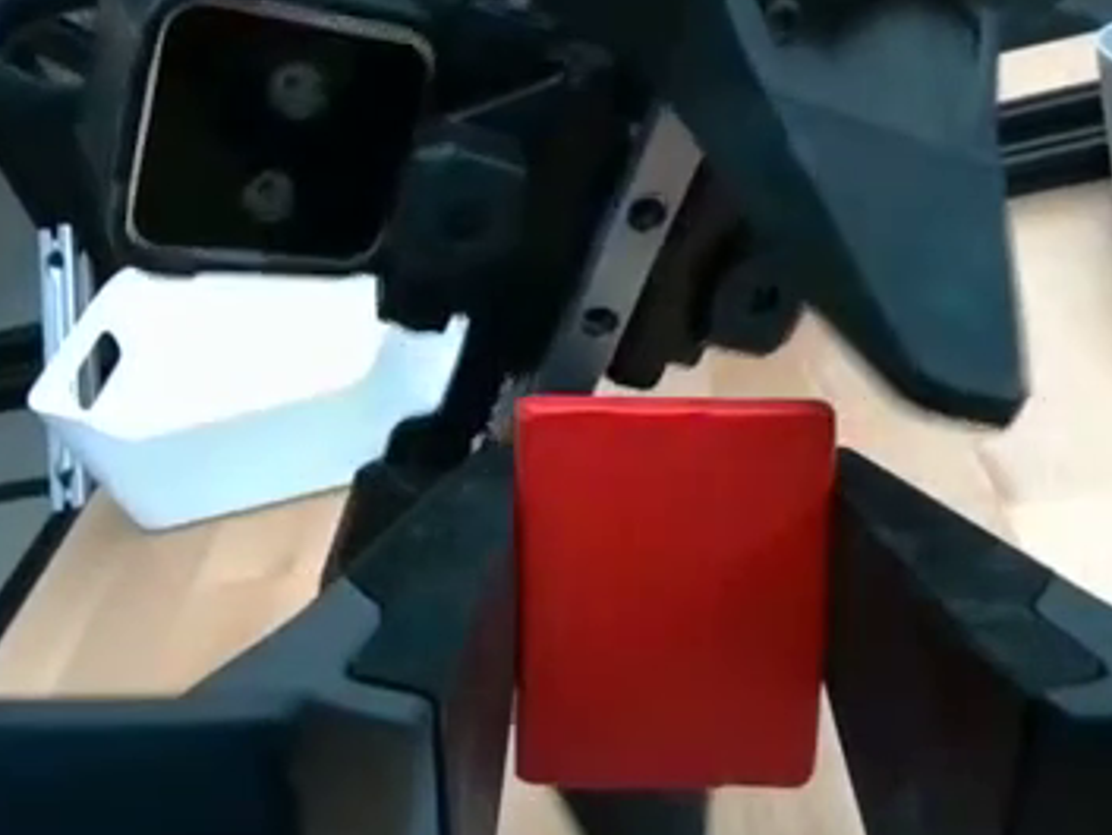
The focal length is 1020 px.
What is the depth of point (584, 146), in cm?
15.3
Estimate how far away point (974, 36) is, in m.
0.128
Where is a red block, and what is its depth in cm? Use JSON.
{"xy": [672, 486], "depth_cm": 9.1}
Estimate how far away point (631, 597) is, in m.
0.093
